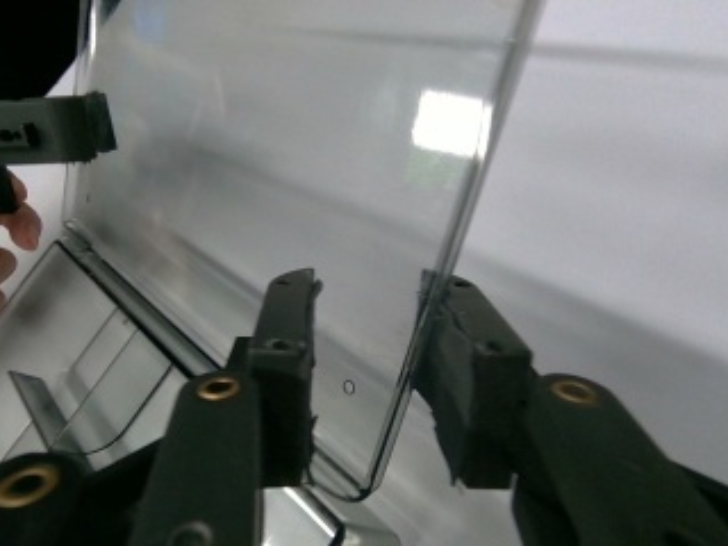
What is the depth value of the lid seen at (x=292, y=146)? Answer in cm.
Roughly 23.5cm.
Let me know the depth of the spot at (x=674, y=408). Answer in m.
Roughly 0.123m from the viewpoint.
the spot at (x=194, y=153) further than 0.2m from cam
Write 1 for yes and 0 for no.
1
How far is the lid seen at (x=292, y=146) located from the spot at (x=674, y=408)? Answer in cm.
Around 18.1cm.
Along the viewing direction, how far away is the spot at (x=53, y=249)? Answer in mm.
291mm or so.
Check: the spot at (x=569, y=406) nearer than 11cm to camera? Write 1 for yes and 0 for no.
1
